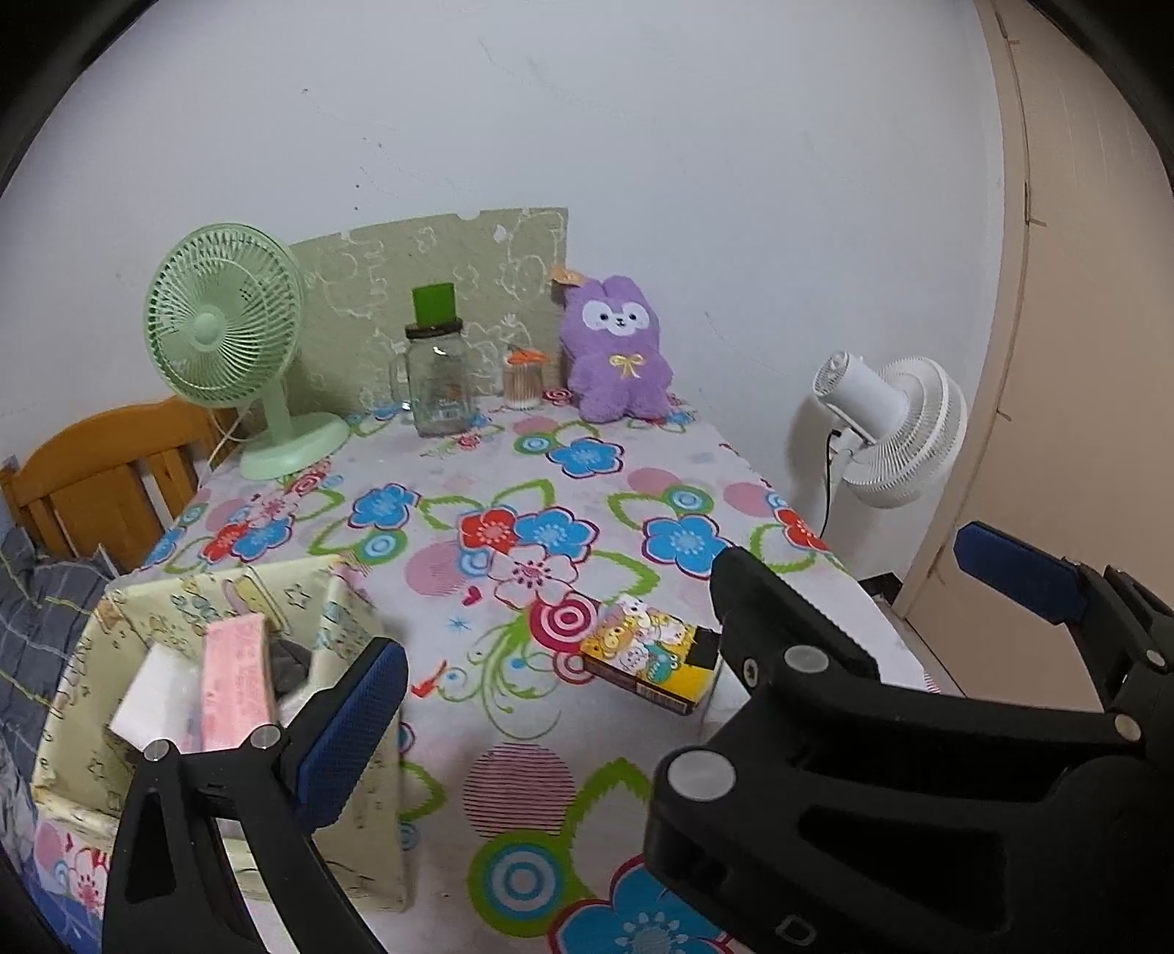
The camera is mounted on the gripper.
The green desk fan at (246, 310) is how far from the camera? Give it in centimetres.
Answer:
33 centimetres or so.
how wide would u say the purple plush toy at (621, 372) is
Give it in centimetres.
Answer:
About 12 centimetres across.
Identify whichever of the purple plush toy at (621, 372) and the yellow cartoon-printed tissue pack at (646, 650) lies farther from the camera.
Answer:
I'd go with the purple plush toy.
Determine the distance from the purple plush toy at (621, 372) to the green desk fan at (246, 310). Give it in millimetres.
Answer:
It's about 453 millimetres.
